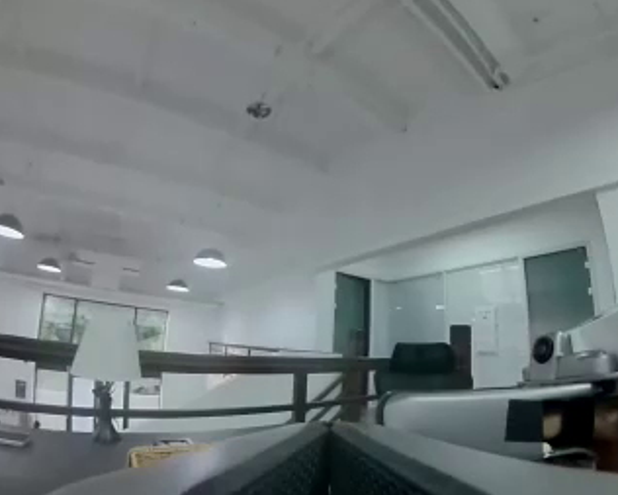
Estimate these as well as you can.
The spot at pixel [159, 314] has a depth from the camera of 6.18 meters.
The distance from the camera to the spot at pixel [519, 317] exceeds that to the spot at pixel [296, 30] by 0.99 meters.
Seen from the camera, the spot at pixel [309, 143] lies at a depth of 3.75 meters.
In camera coordinates, the spot at pixel [521, 153] has a depth of 2.11 meters.
Seen from the camera, the spot at pixel [190, 128] lies at a depth of 3.42 meters.
The distance from the camera to the spot at pixel [353, 98] is 2.79 meters.
The straight-line distance between the spot at pixel [159, 314] and the spot at pixel [190, 128] is 4.45 meters.
